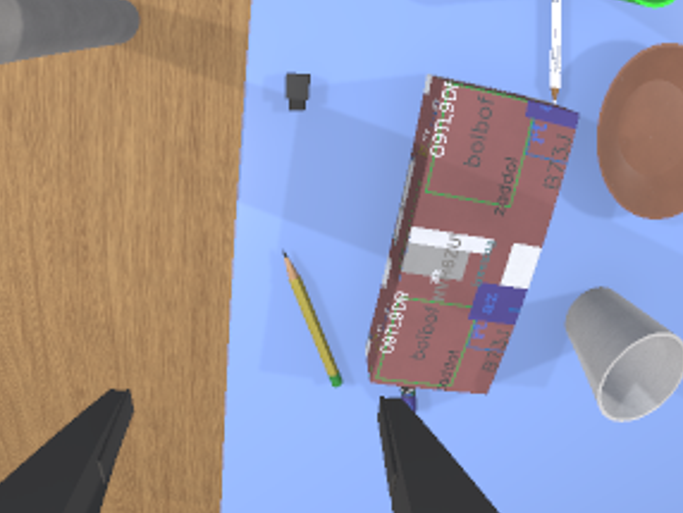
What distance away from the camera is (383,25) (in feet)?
1.24

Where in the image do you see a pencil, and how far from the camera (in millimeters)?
(314,323), 465 millimeters

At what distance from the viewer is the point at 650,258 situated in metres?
0.47

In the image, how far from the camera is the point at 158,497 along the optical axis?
1.41 meters

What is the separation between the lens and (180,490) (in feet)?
4.57

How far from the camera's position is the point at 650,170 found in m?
0.43

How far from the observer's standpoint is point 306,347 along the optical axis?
0.49 m

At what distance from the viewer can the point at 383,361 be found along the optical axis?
433 millimetres

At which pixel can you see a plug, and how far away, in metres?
(297, 91), 0.384 metres

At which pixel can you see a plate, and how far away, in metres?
(662, 132), 0.416 metres

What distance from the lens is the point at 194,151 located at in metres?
1.01

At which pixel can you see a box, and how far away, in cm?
[466, 235], 39.1 cm
